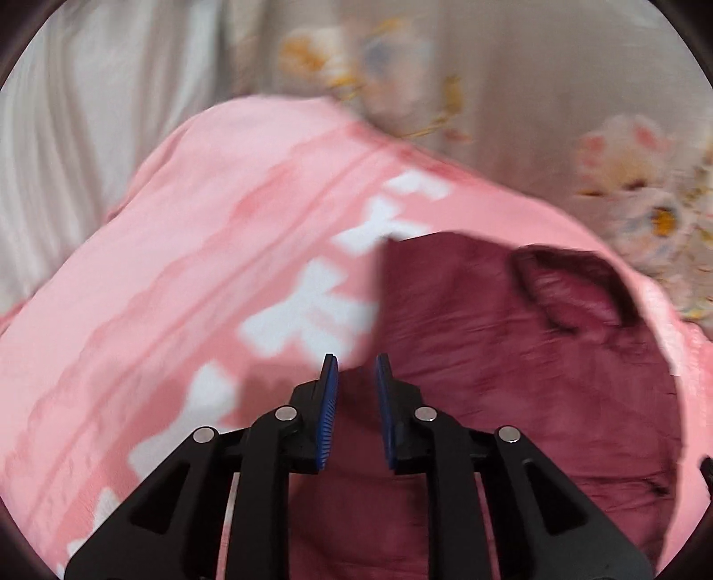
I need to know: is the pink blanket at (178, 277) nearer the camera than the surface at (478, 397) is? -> No
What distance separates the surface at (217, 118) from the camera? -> 36.3 centimetres
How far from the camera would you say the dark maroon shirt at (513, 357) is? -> 21.8 centimetres
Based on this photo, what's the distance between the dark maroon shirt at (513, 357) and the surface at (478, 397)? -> 6.0 centimetres
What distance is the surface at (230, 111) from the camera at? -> 37.3 centimetres
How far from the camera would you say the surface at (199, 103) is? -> 37.5 centimetres
